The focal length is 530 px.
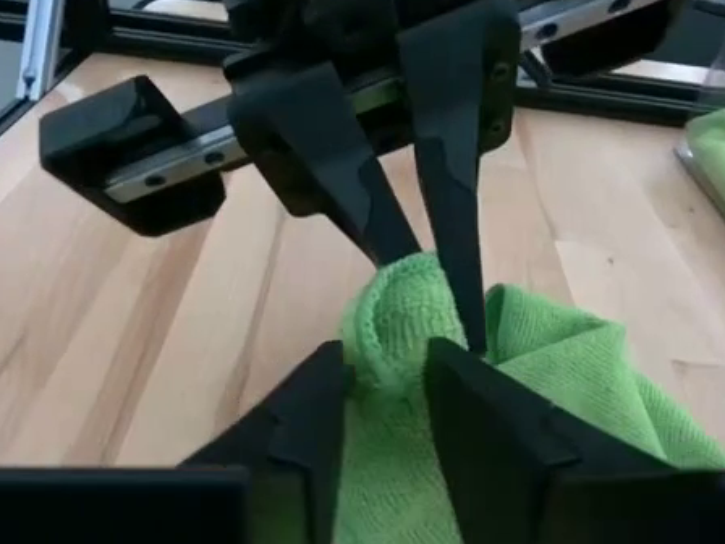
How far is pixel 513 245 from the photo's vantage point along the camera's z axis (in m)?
0.368

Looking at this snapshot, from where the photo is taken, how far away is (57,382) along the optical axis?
24.1 cm

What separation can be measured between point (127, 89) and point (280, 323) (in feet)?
0.564

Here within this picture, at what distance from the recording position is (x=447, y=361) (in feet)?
0.305

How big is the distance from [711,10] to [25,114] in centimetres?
192.2

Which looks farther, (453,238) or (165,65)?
(165,65)

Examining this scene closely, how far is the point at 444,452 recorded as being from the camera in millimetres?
93

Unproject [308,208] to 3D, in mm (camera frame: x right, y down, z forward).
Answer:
(-18, -21, 170)

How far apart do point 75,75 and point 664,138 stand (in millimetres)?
563

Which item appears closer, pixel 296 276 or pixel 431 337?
pixel 431 337

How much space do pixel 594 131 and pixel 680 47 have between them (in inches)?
58.09

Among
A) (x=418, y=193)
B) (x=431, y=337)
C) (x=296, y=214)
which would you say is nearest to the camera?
(x=431, y=337)

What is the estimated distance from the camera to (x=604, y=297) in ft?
1.118

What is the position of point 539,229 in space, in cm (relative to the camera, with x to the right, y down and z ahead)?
(12.7, -3.1, 38.4)

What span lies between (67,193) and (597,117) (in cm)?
49.0

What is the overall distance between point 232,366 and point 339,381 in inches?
7.56

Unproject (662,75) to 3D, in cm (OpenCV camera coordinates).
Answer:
(34.4, -22.6, 61.7)

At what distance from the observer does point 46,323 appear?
0.872 feet

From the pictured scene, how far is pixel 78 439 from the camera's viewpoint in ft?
0.734

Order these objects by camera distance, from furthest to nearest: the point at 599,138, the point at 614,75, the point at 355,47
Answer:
the point at 614,75
the point at 599,138
the point at 355,47

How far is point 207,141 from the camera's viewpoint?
15.2 centimetres

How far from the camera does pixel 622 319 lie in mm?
327
